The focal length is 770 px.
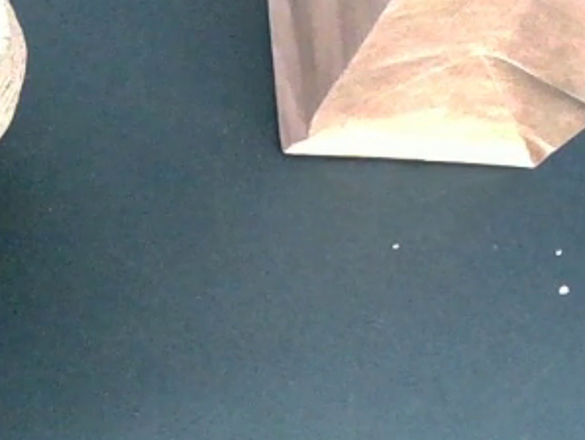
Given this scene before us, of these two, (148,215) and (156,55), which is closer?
(148,215)

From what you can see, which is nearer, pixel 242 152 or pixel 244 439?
pixel 244 439

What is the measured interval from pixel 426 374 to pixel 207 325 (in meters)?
0.088

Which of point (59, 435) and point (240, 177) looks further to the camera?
point (240, 177)

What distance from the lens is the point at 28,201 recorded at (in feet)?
0.917

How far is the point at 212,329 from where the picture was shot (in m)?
0.279

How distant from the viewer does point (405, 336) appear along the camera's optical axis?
0.299 metres

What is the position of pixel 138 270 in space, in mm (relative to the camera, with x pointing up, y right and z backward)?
(-18, -55, -280)

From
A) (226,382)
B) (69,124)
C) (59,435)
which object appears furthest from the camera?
(69,124)

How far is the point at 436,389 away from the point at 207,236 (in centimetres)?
10.6

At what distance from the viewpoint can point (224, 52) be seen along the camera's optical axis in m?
0.326

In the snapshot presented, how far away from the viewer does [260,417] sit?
0.889 feet

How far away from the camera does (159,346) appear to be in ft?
0.891

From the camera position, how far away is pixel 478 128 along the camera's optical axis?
12.74 inches

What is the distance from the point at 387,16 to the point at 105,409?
0.156 metres

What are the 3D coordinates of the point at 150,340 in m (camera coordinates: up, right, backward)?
(-0.043, -0.050, -0.271)

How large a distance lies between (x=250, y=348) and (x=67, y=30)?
14.1 cm

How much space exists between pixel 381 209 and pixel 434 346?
60 millimetres

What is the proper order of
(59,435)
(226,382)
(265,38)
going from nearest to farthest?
1. (59,435)
2. (226,382)
3. (265,38)

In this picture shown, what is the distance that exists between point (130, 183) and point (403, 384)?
127 mm

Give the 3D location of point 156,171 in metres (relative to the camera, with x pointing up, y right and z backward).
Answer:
(0.017, -0.051, -0.297)

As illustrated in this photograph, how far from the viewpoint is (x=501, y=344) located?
0.309m

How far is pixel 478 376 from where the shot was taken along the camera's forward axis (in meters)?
0.301
